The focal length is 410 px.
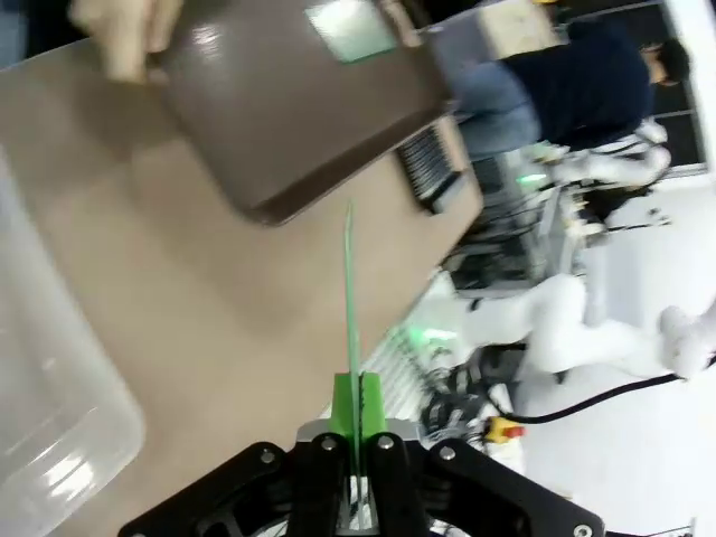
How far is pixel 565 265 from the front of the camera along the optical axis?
2.122 metres

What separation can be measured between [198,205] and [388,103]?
0.258 metres

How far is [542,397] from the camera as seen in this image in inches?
110.88

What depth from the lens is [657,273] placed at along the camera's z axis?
10.736 feet

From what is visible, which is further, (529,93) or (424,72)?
(529,93)

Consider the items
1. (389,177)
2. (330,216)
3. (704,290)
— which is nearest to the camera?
(330,216)

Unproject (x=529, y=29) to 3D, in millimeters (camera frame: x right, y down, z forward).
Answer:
(697, -994, 1333)

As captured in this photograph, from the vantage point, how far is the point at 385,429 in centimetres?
11.6

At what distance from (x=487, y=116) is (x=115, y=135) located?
1.177 meters

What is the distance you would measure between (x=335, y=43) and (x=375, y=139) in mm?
122

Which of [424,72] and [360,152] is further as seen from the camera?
[424,72]

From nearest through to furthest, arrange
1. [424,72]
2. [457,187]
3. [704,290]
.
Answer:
[424,72]
[457,187]
[704,290]

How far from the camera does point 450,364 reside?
1.043 m

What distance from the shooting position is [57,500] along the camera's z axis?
235mm

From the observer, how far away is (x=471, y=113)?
1.288m

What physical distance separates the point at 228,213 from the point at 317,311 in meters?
0.197

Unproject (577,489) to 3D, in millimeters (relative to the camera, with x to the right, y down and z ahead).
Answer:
(1511, 1493, 2213)

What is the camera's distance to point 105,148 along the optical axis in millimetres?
369

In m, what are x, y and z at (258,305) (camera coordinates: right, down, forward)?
(-0.131, 0.043, 0.516)

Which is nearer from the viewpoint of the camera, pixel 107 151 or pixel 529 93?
pixel 107 151

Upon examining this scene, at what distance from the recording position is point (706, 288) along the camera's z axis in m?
2.788

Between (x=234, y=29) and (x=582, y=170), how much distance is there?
1740 millimetres

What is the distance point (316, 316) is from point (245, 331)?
0.405 ft
